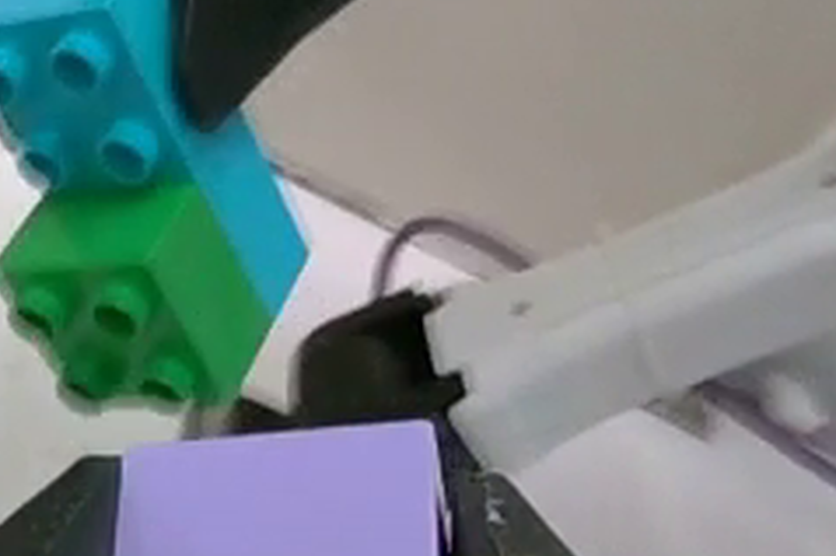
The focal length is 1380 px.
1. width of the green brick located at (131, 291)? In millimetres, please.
About 38 mm
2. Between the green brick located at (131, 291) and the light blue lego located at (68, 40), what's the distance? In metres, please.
About 0.038 m
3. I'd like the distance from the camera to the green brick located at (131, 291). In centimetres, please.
About 20.7 cm
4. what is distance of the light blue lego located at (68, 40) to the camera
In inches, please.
About 7.9 in
